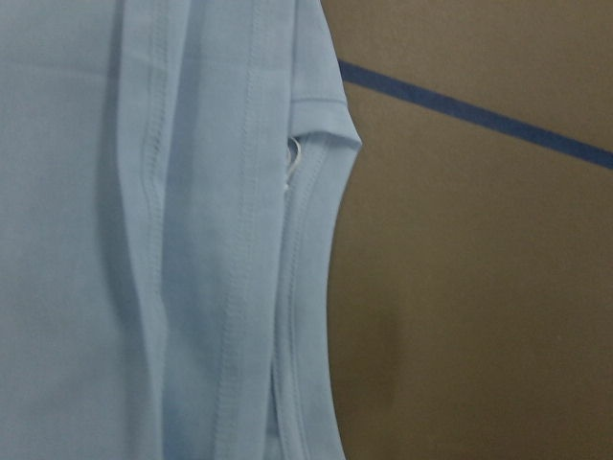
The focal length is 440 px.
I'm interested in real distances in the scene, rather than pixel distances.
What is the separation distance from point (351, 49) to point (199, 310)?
147 mm

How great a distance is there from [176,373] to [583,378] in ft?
0.64

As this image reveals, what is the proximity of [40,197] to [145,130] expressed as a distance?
49 mm

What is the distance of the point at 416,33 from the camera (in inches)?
9.20

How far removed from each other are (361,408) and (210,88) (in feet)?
0.52

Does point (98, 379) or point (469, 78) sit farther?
point (469, 78)

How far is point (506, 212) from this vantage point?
226mm

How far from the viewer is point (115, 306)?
6.87 inches

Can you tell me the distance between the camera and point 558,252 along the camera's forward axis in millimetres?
228

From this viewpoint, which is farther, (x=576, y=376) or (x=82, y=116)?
(x=576, y=376)

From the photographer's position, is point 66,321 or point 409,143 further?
point 409,143

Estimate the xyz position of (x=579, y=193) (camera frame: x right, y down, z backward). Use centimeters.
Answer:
(14.6, -1.9, -23.8)

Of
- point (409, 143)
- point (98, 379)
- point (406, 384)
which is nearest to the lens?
point (98, 379)

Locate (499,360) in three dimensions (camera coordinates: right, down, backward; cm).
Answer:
(9.1, 6.3, -21.1)

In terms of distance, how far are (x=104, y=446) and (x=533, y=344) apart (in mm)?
194

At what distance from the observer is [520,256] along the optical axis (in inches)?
8.79

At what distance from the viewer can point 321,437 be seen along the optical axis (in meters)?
0.19

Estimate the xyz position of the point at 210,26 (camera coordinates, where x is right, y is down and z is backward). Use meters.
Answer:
(-0.045, -0.094, -0.206)

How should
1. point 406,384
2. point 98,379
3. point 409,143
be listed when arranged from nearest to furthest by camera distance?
point 98,379 → point 406,384 → point 409,143

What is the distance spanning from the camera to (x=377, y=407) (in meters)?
0.20

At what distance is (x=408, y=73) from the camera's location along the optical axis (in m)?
0.23

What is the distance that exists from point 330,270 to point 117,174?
0.330 ft

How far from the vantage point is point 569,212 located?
0.23 meters
